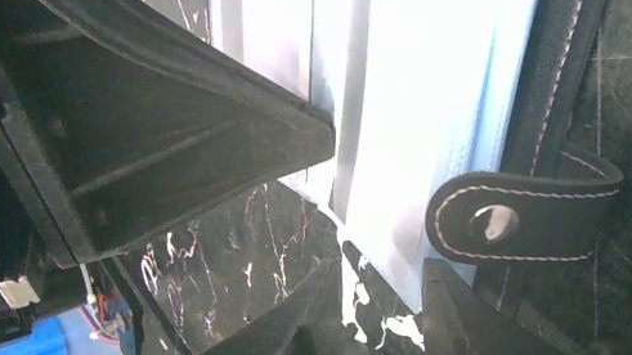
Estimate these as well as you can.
quick check: the strap left or right of the tool tip
Right
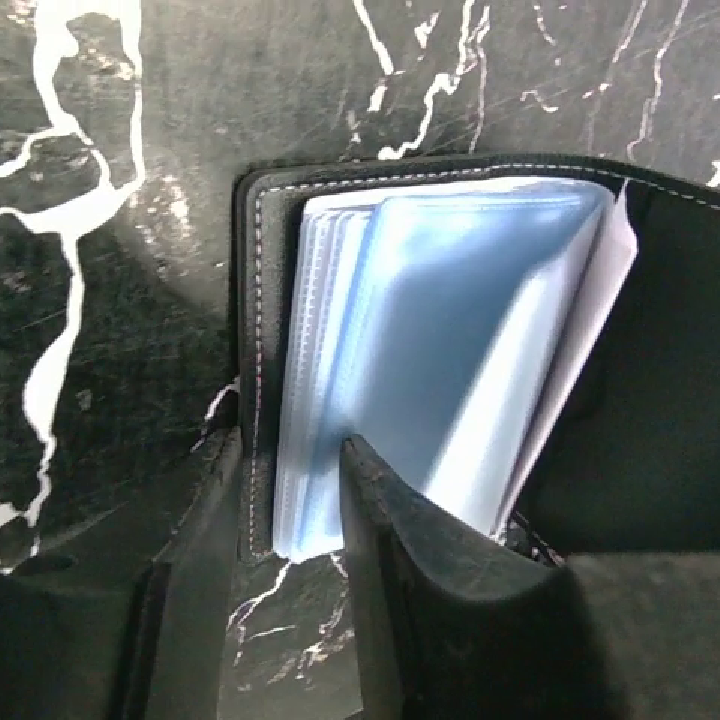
quick check: the pale-blue credit card at (446, 323) left or right of the tool tip
Right
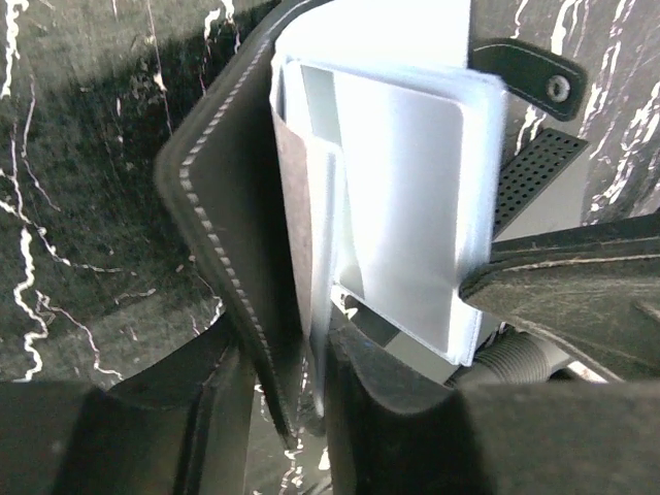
quick check: the holder at (220, 206) left or right of the tool tip
Left
